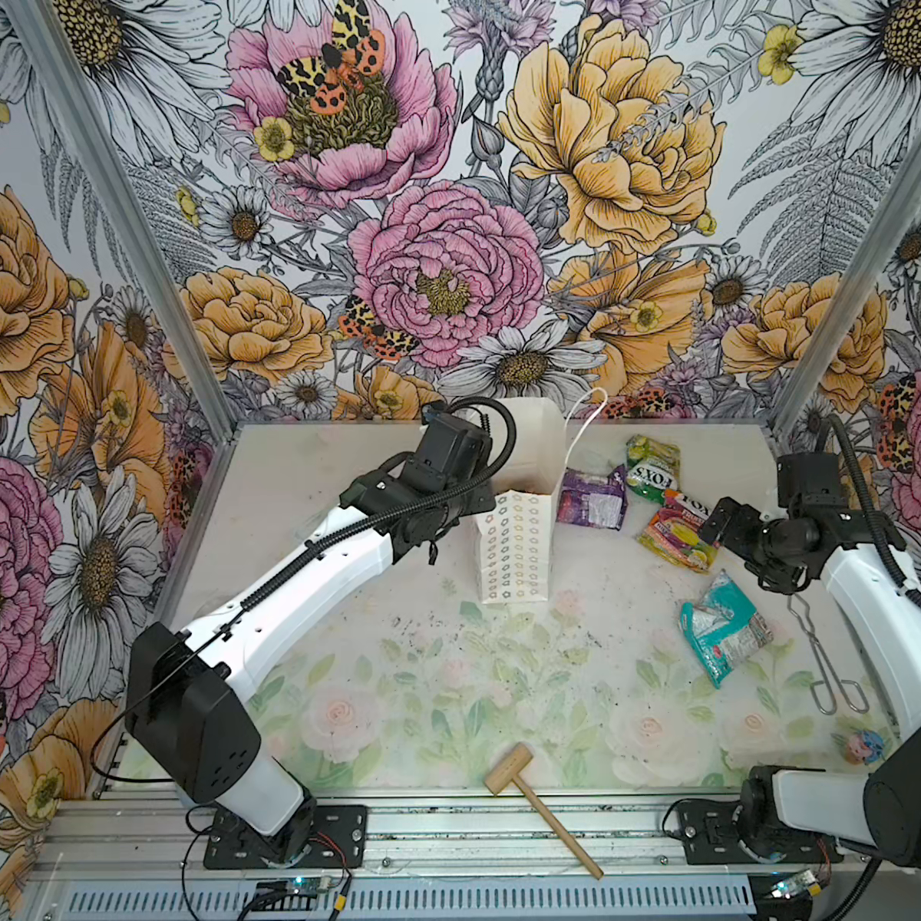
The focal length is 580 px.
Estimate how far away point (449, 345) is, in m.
1.128
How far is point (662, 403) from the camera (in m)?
1.253
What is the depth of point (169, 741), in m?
0.453
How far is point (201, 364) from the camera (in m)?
1.123
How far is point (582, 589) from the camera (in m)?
0.995
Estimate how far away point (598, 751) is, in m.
0.832
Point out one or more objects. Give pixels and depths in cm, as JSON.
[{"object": "wooden mallet", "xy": [506, 772], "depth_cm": 78.7}, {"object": "teal white snack packet", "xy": [724, 628], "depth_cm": 89.2}]
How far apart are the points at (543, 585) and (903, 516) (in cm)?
58.4
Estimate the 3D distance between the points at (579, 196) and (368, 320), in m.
0.428
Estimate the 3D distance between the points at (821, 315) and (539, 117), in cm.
63.9
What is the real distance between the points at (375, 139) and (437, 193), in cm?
11.7
